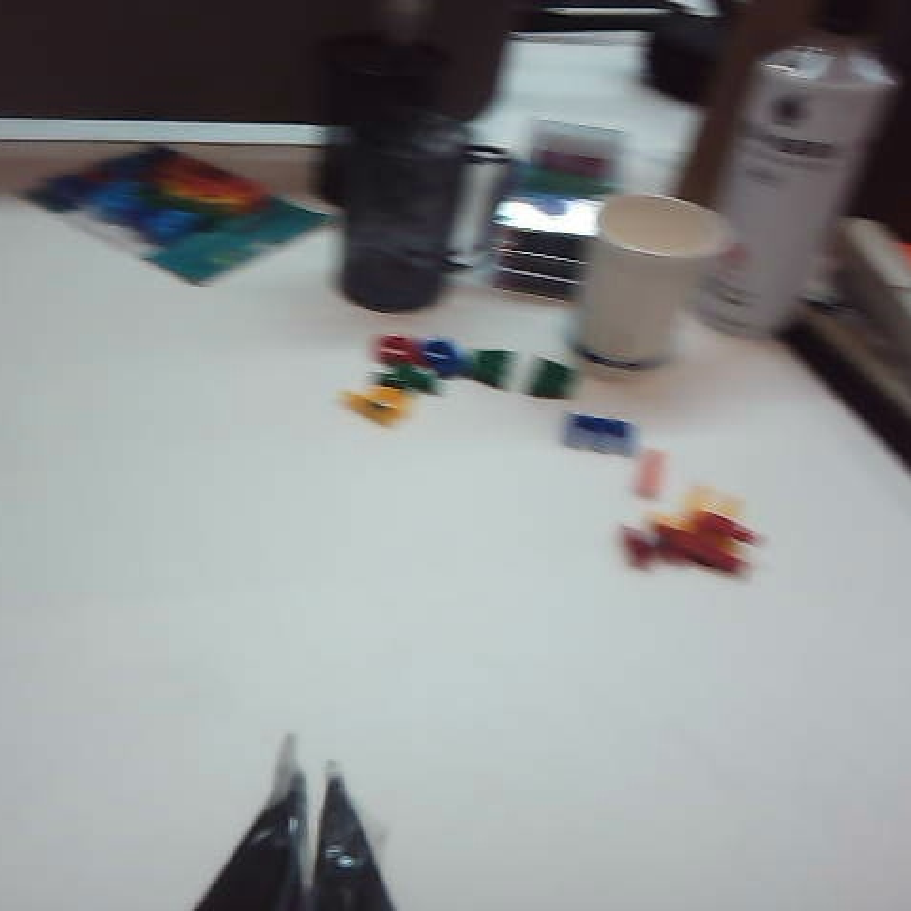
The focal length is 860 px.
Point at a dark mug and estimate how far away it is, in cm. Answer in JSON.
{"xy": [409, 162], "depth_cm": 46.0}
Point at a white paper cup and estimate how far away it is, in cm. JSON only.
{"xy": [682, 228], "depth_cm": 46.8}
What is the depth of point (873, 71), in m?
0.442
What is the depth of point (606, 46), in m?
1.020
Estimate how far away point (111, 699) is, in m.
0.302
